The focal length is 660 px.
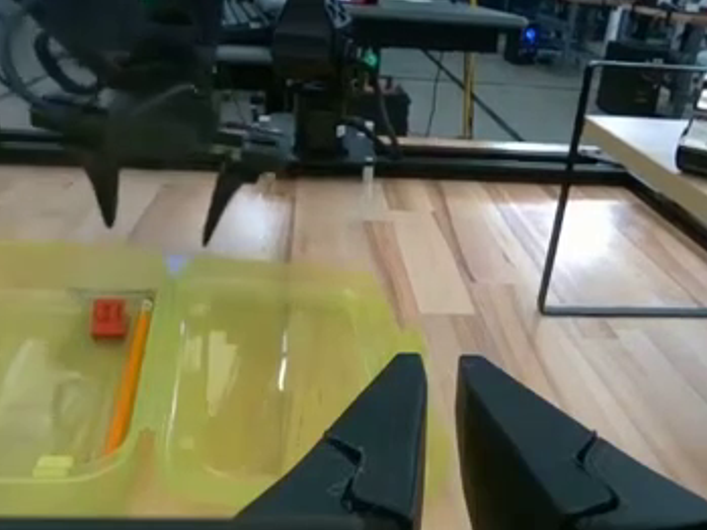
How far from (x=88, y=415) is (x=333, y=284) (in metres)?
0.189

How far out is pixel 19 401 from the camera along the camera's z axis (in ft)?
1.209

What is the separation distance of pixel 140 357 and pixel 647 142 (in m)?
0.323

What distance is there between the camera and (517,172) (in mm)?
772

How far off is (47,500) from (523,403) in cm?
25.9

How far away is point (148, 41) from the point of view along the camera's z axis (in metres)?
0.392

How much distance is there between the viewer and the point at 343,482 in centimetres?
6.4

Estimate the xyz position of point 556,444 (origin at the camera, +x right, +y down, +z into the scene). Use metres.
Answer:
(0.023, 0.020, 0.072)

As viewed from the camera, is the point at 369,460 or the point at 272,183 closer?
the point at 369,460

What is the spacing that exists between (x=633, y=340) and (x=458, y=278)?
0.472 ft

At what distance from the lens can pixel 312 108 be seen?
72.2 centimetres

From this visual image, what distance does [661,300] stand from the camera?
51.7 centimetres

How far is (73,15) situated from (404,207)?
14.69 inches

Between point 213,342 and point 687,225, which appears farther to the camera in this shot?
point 687,225

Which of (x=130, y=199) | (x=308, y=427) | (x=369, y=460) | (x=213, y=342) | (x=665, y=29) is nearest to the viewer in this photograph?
(x=369, y=460)

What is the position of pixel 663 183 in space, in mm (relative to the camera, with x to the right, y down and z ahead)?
(157, -42, 323)

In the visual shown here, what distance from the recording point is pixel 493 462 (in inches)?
3.30

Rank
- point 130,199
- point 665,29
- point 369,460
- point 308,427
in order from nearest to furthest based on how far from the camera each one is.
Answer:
point 369,460 → point 308,427 → point 130,199 → point 665,29

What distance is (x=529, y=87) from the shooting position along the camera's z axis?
4059mm

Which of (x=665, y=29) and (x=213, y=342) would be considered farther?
(x=665, y=29)

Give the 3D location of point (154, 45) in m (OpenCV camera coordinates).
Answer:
(-0.119, -0.132, 0.400)

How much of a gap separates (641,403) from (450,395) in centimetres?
12.0

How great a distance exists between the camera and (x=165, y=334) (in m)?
0.397
